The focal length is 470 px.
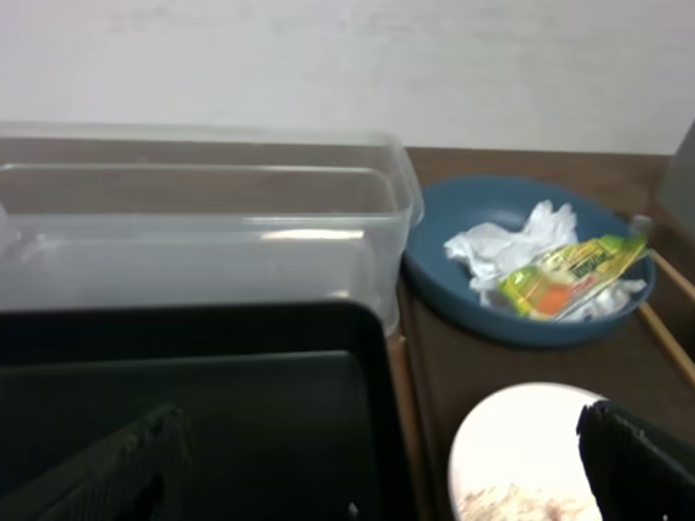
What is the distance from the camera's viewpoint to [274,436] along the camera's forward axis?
0.279 m

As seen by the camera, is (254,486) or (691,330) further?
(691,330)

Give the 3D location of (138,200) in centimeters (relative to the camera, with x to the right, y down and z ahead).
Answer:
(-17.5, -5.0, 40.8)

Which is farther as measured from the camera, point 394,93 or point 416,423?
point 394,93

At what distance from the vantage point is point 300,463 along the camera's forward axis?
0.266 m

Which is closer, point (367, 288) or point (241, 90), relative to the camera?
point (367, 288)

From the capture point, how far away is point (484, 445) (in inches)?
9.48

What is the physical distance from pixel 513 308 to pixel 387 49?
1.165 feet

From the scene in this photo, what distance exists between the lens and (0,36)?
518 millimetres

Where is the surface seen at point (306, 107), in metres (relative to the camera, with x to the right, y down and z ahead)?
(-0.049, -0.186, 0.578)

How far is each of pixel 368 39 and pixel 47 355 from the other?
1.438ft

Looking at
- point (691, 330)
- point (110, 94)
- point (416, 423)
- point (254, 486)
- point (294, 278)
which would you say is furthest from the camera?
point (110, 94)

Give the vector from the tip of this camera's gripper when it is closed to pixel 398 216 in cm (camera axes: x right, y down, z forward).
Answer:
(2.5, -6.0, 18.7)

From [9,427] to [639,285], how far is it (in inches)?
16.52

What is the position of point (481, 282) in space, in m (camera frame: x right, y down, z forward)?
(0.109, 0.018, 0.376)

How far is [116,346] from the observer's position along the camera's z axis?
1.031 ft

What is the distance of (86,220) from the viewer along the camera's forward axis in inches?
10.63

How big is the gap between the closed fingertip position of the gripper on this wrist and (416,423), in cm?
20.6

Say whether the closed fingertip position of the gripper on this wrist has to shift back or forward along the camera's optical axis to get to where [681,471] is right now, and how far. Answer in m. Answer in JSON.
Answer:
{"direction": "back", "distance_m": 0.034}

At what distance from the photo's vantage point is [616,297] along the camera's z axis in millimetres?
340

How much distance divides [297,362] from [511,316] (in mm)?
148

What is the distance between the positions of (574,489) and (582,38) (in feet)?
1.701

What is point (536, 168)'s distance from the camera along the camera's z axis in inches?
22.91

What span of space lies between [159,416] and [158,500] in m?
0.015

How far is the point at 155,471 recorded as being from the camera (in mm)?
88

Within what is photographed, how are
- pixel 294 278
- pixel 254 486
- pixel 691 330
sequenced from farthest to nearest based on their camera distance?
1. pixel 691 330
2. pixel 294 278
3. pixel 254 486

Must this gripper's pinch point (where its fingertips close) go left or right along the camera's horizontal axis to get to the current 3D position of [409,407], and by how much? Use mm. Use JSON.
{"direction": "right", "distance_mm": 33}
